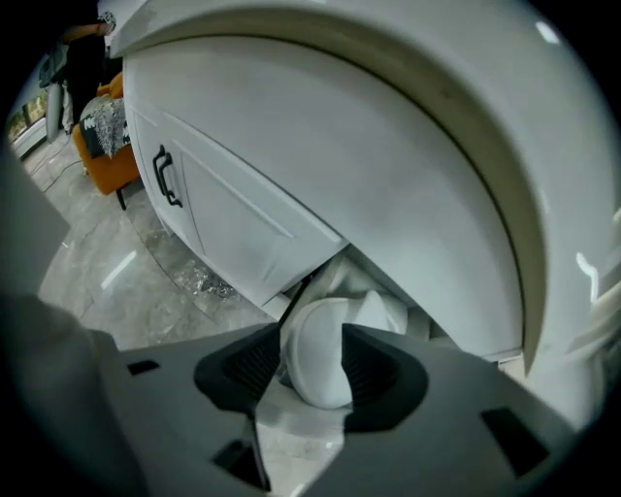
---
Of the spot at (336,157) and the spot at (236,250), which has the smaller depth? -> the spot at (336,157)
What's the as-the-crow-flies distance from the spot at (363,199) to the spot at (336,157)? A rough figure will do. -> 0.03 m
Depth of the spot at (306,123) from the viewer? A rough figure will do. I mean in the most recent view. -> 0.07 m
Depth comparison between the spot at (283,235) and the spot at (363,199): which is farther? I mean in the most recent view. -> the spot at (283,235)
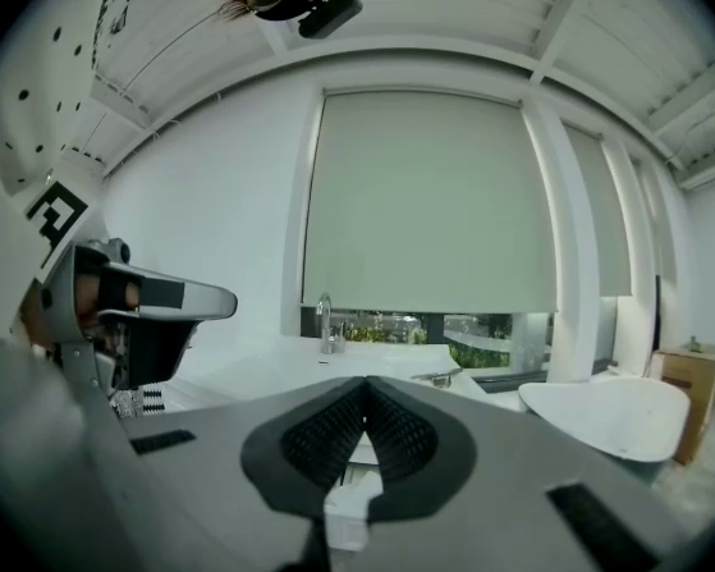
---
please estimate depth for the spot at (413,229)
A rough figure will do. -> 0.98 m
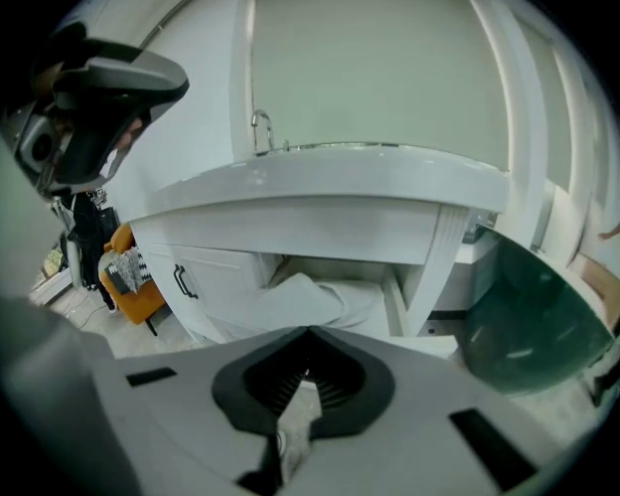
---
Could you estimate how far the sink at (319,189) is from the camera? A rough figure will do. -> 0.16 m
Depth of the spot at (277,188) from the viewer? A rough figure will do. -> 0.17 m
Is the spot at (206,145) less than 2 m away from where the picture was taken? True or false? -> true
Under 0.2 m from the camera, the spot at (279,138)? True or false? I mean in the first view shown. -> true
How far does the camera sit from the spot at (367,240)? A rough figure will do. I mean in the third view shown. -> 0.19 m
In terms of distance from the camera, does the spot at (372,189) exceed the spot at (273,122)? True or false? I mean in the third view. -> false
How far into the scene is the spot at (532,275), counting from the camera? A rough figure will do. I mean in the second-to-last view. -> 0.86 m
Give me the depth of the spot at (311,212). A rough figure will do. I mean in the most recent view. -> 0.19 m
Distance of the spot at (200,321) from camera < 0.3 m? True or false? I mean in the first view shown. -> false
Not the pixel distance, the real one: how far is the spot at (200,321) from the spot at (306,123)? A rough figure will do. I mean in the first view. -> 0.80 m
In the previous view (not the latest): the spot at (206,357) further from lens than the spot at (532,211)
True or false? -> false
